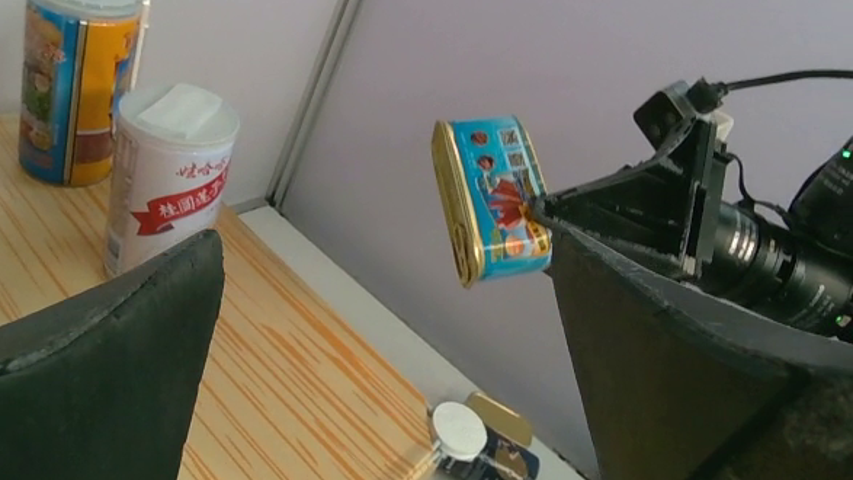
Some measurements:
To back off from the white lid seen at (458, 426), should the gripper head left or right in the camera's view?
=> left
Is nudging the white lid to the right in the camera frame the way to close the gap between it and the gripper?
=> no
